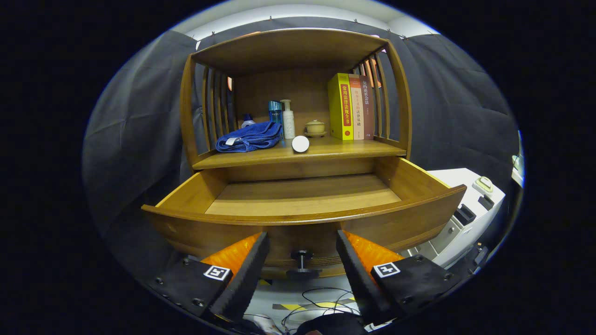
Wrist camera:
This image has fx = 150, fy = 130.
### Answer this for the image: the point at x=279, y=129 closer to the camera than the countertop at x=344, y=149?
No.

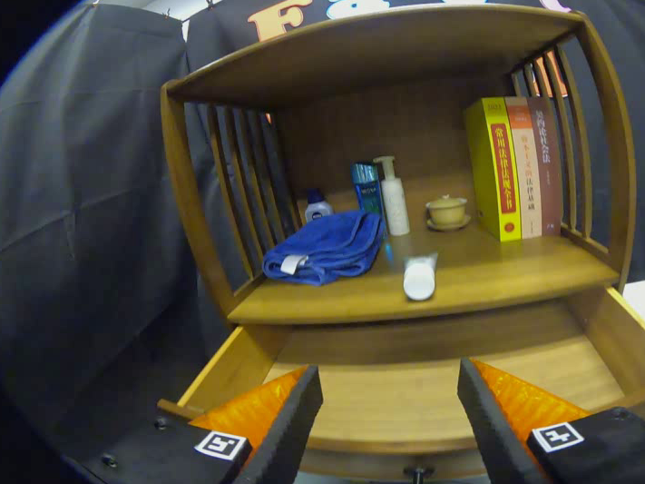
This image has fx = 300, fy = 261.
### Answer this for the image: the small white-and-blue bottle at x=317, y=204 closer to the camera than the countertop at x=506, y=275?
No.

